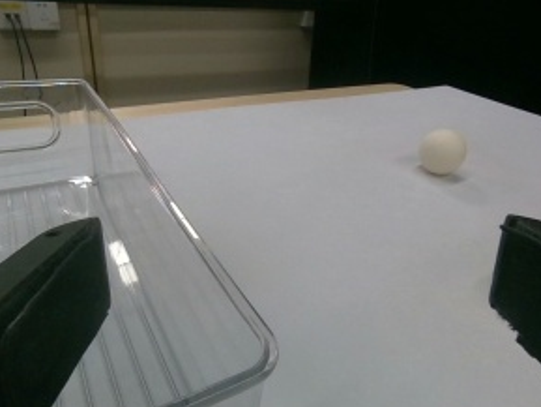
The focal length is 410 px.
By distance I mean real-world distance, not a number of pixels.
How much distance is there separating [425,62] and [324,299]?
3.601 feet

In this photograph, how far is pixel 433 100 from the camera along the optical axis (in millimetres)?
588

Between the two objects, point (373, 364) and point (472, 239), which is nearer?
point (373, 364)

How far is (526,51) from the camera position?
0.907 metres

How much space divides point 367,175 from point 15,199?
26.8 cm

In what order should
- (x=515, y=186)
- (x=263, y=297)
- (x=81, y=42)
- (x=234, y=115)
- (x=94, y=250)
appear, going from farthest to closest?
(x=81, y=42), (x=234, y=115), (x=515, y=186), (x=263, y=297), (x=94, y=250)

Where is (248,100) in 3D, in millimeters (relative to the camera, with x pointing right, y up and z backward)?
(-32, 143, -563)

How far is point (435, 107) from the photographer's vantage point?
557 millimetres

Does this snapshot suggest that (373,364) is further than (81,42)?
No

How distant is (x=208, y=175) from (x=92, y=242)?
0.829ft

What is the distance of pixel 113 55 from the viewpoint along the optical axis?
4.502 ft

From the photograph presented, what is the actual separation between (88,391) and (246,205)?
0.160 m

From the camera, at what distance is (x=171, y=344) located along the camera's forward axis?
174 millimetres

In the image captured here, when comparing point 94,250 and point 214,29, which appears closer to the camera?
point 94,250

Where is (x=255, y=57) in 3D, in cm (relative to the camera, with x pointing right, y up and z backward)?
(-6.3, 59.9, -166.2)

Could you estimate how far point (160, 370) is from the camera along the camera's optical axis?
0.538 ft

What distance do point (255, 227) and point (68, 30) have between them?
1.314 metres

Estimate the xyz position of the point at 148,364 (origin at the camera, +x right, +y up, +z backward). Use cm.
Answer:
(-5.1, -6.7, -16.6)

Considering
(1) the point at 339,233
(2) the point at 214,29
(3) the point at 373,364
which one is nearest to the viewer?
(3) the point at 373,364

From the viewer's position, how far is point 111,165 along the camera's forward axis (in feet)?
0.747

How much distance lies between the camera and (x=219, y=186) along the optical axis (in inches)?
12.03

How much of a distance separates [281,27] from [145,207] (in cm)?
166.0

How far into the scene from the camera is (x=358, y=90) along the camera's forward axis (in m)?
0.679
